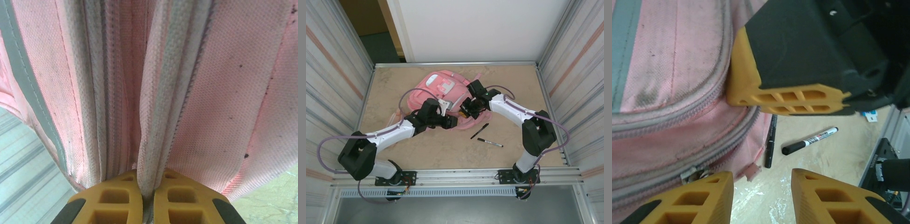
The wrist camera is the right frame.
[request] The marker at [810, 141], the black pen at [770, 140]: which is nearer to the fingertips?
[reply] the black pen
